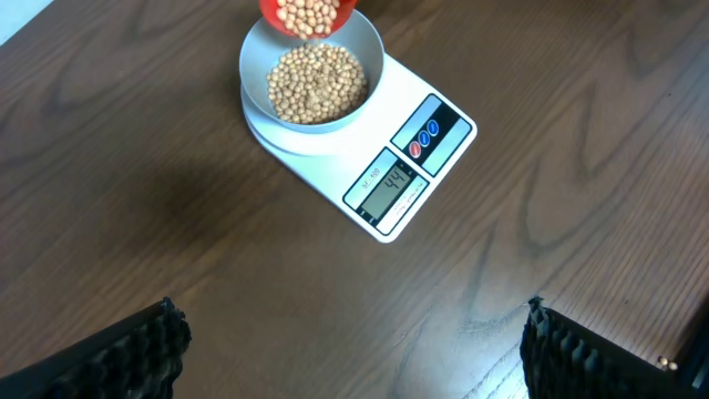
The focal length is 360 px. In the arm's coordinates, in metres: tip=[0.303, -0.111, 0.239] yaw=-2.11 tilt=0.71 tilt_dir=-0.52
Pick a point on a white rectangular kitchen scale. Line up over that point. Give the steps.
White rectangular kitchen scale: pixel (374, 164)
Where the gripper would land: (357, 302)
Offset right in the image ≈ 0.016 m
Offset up in the image ≈ 0.126 m
Image right, in the arm's axes = (cos(yaw), sin(yaw)) = (cos(-2.11), sin(-2.11)) = (-0.513, -0.858)
Image up, in the arm's axes = (-sin(yaw), cos(yaw)) = (0.858, -0.513)
Move = offset right × image right + offset up × image up = 0.016 × (-0.513, -0.858) + 0.126 × (0.858, -0.513) = (0.100, -0.078) m
Target = tip + move = (0.303, -0.111) + (0.100, -0.078) = (0.403, -0.189) m
Distance to move = √(0.100² + (-0.078)²) = 0.127 m
Lined up before the move (within 0.02 m)? 0.127 ≥ 0.02, so no
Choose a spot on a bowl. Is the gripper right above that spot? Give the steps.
Bowl: pixel (267, 44)
Where the gripper would land: (357, 302)
Offset right in the image ≈ -0.081 m
Offset up in the image ≈ 0.222 m
Image right, in the arm's axes = (cos(yaw), sin(yaw)) = (cos(-2.11), sin(-2.11)) = (-0.513, -0.858)
Image up, in the arm's axes = (-sin(yaw), cos(yaw)) = (0.858, -0.513)
Move = offset right × image right + offset up × image up = -0.081 × (-0.513, -0.858) + 0.222 × (0.858, -0.513) = (0.232, -0.044) m
Target = tip + move = (0.303, -0.111) + (0.232, -0.044) = (0.535, -0.155) m
Distance to move = √(0.232² + (-0.044)²) = 0.236 m
Lined up (within 0.02 m)? 0.236 ≥ 0.02, so no
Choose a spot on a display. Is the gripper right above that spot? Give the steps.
Display: pixel (394, 182)
Where the gripper would land: (357, 302)
Offset right in the image ≈ 0.035 m
Offset up in the image ≈ 0.111 m
Image right, in the arm's axes = (cos(yaw), sin(yaw)) = (cos(-2.11), sin(-2.11)) = (-0.513, -0.858)
Image up, in the arm's axes = (-sin(yaw), cos(yaw)) = (0.858, -0.513)
Move = offset right × image right + offset up × image up = 0.035 × (-0.513, -0.858) + 0.111 × (0.858, -0.513) = (0.077, -0.087) m
Target = tip + move = (0.303, -0.111) + (0.077, -0.087) = (0.380, -0.198) m
Distance to move = √(0.077² + (-0.087)²) = 0.116 m
Lined up (within 0.02 m)? 0.116 ≥ 0.02, so no
